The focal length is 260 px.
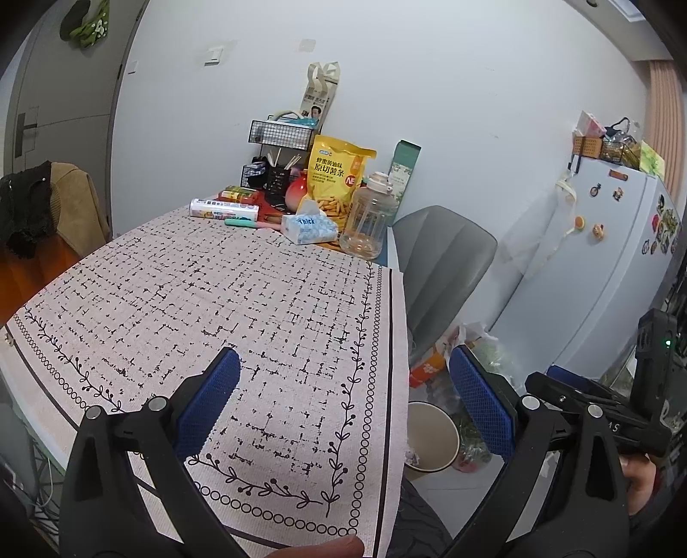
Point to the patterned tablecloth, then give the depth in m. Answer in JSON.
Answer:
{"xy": [258, 300], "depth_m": 0.447}

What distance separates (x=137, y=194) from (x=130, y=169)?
17.6cm

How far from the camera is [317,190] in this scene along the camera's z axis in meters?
0.81

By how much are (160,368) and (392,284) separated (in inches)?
20.69

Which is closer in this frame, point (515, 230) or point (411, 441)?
point (411, 441)

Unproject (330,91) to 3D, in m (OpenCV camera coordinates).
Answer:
(-0.047, -0.715, 0.849)

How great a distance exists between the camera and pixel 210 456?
20.3 centimetres

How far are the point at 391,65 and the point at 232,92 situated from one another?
72.6 centimetres

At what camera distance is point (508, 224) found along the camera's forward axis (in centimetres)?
103.3

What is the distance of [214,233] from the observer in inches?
23.98

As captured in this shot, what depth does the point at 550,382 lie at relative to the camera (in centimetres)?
14.7

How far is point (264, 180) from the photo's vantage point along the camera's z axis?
97.9 centimetres

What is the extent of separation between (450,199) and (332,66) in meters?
0.75

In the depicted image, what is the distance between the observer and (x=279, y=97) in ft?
3.09

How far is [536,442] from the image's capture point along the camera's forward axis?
4.7 centimetres

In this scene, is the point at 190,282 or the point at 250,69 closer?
the point at 190,282

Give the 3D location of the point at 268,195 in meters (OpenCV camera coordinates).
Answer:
(-0.288, -0.305, 0.957)

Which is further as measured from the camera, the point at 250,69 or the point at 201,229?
the point at 250,69
